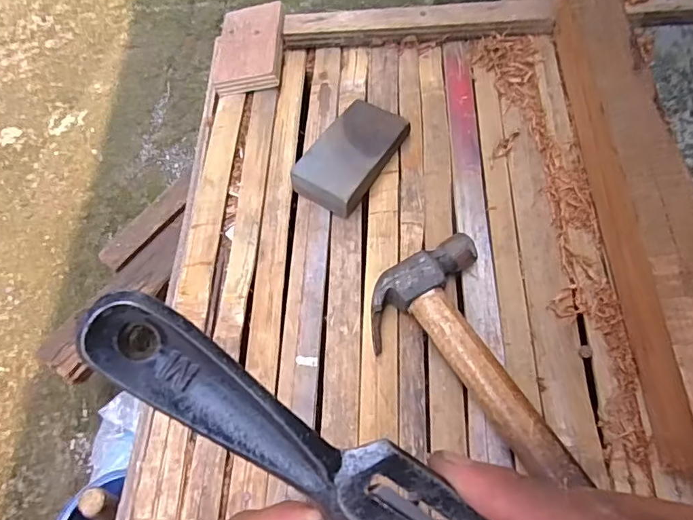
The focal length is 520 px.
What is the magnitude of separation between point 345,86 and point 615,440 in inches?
13.21

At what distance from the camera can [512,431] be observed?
0.959ft

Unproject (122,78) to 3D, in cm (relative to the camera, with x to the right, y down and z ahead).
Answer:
(-46.2, -37.4, 106.0)

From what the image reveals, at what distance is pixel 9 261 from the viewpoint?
875 millimetres

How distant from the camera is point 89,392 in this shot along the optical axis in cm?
75.2

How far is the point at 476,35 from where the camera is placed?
451mm

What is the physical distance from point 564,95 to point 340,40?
0.650 ft

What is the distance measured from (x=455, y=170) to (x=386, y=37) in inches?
5.86

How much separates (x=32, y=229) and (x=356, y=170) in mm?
767

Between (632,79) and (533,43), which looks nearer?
(632,79)

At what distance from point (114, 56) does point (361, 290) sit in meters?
1.001

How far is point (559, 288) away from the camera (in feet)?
1.135

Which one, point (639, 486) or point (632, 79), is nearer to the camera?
point (639, 486)

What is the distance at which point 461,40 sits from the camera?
0.458m

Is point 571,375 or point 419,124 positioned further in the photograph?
point 419,124

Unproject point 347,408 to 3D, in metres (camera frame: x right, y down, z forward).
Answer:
(0.000, 0.093, 0.325)

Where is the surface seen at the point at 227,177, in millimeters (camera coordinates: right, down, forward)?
(-95, -65, 409)

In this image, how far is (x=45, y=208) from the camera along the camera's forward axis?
918mm

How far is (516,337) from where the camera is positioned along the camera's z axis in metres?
0.335

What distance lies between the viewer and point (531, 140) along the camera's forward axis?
1.315ft

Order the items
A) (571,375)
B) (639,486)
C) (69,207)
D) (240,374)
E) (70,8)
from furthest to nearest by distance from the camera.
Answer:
1. (70,8)
2. (69,207)
3. (571,375)
4. (639,486)
5. (240,374)

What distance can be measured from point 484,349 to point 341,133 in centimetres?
19.0

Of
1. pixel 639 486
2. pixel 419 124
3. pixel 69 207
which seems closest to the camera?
pixel 639 486
